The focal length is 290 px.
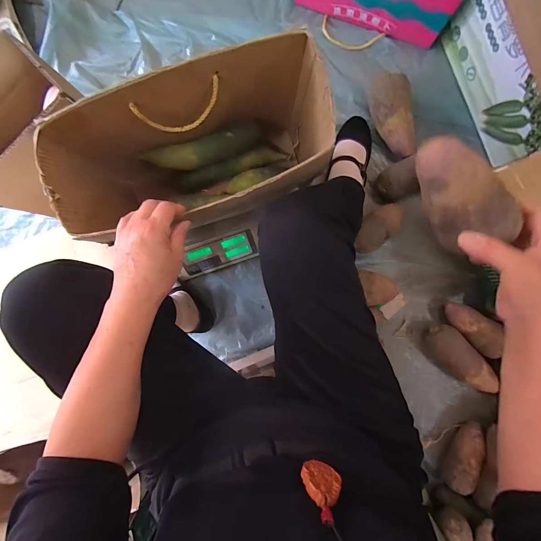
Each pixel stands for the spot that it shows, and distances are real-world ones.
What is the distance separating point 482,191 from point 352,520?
310 mm

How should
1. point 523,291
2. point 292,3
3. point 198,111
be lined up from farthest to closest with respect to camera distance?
point 292,3 → point 198,111 → point 523,291

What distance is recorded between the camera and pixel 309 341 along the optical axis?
0.34 meters

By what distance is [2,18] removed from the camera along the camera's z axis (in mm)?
643

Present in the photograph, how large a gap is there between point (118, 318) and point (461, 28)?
866 mm

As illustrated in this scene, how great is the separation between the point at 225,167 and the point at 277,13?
18.08 inches

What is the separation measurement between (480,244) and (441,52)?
0.65 m

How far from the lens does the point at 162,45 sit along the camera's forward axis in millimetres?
720

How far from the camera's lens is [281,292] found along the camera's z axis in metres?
0.36

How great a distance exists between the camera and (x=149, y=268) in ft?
0.96

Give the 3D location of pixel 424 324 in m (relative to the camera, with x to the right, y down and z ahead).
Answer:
(0.364, 0.132, 0.721)

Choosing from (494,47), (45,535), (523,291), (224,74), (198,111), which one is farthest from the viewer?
(494,47)

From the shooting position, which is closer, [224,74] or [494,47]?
[224,74]

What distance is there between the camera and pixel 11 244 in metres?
0.75

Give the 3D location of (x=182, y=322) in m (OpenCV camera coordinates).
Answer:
(-0.179, 0.106, 0.569)

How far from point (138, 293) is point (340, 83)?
2.253 feet

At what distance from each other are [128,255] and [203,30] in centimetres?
69.8

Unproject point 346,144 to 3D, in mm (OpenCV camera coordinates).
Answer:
(162, -273, 652)

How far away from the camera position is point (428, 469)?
73.0cm

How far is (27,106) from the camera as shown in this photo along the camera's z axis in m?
0.59

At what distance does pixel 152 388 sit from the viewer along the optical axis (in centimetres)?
44.7

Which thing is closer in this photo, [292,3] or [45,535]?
[45,535]

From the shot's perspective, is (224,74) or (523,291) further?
(224,74)
